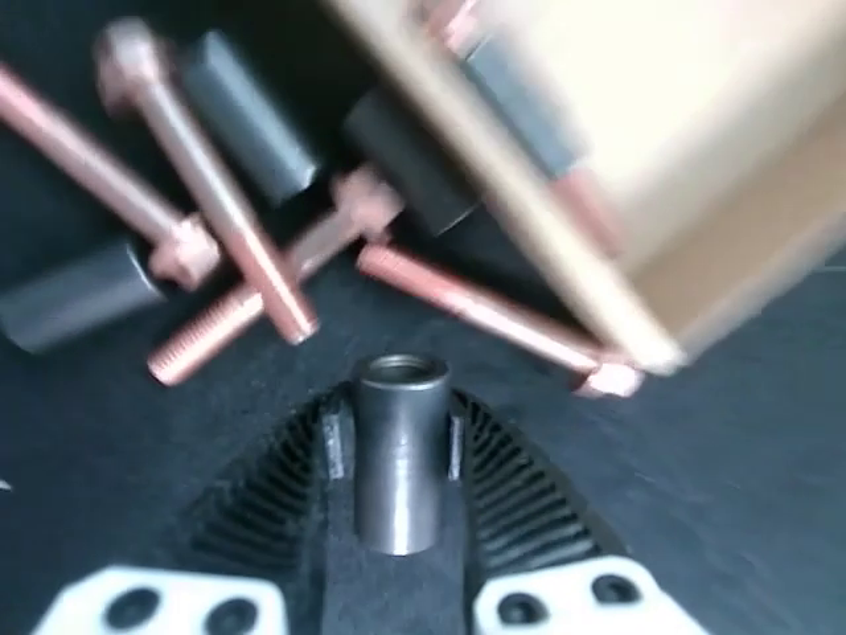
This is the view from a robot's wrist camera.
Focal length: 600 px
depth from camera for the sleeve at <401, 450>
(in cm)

12 cm

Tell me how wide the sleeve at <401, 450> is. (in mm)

19 mm

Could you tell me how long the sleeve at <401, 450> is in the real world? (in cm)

4 cm

